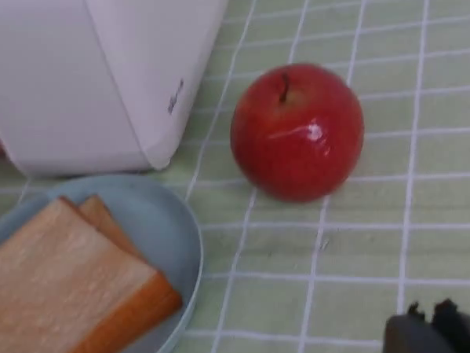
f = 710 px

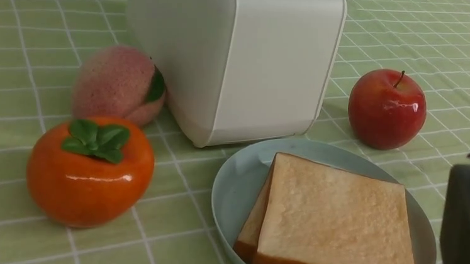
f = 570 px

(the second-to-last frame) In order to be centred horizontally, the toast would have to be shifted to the right.
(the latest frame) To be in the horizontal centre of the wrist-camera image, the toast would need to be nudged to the left.
